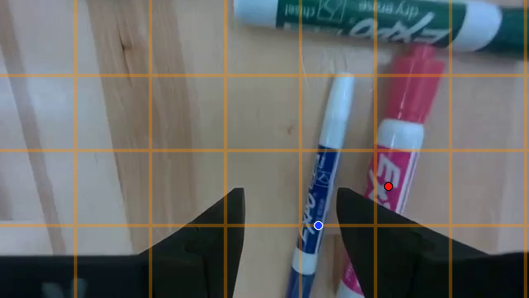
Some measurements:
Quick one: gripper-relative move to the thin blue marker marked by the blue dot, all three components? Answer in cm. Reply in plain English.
The end effector reaches the thin blue marker marked by the blue dot with its fingertips after moving 1.3 centimeters right, 1.5 centimeters down and 0.2 centimeters forward.
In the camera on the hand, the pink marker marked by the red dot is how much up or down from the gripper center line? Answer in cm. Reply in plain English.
In the wrist view, the vertical jog that puts the tool tip in line with the pink marker marked by the red dot is 0.5 centimeters up.
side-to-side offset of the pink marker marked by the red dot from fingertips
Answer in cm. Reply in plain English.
I need to move sideways to line up with the pink marker marked by the red dot, and the move is 3.8 centimeters right.
